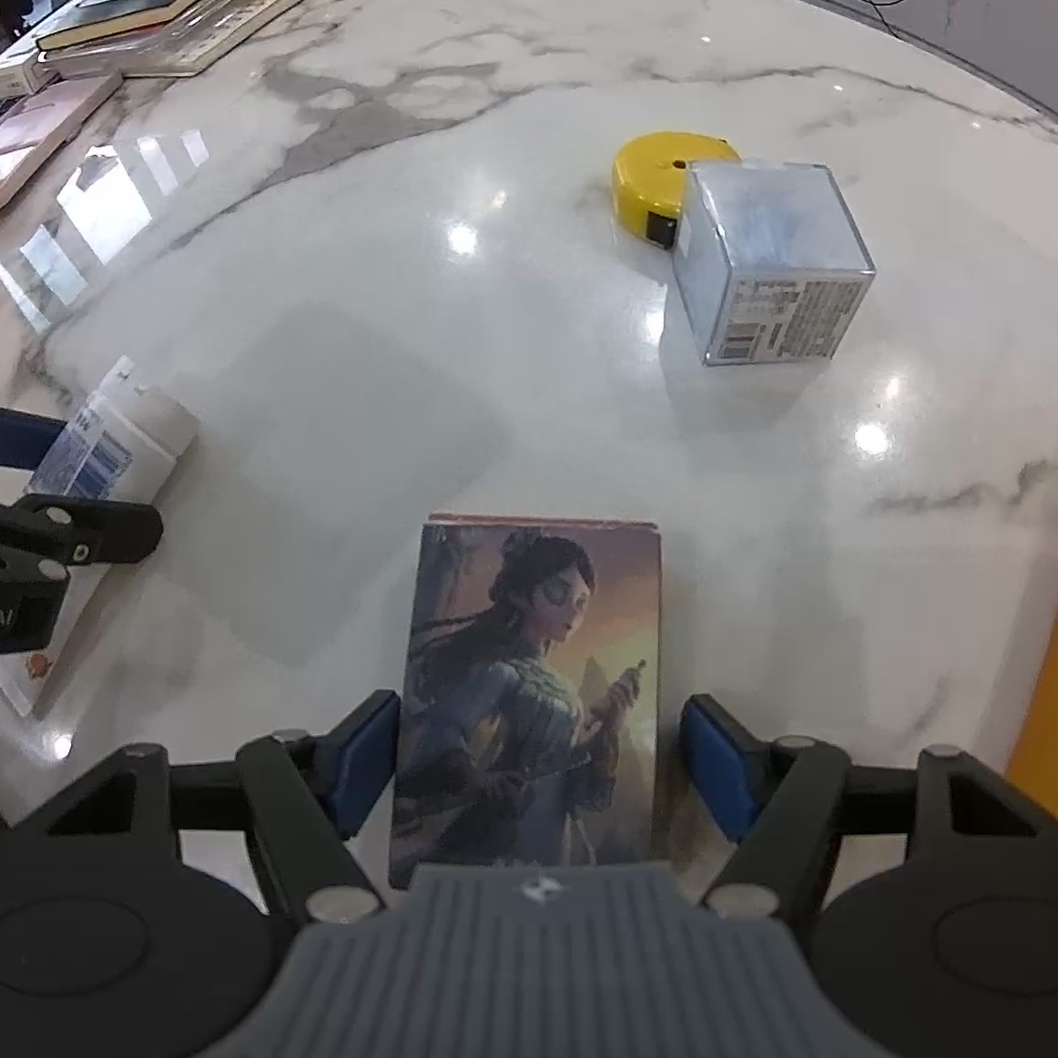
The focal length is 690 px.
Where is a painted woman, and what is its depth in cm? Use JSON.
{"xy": [534, 696], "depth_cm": 13.0}
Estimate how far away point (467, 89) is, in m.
0.27
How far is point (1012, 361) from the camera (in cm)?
20.1
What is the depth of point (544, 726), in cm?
12.8
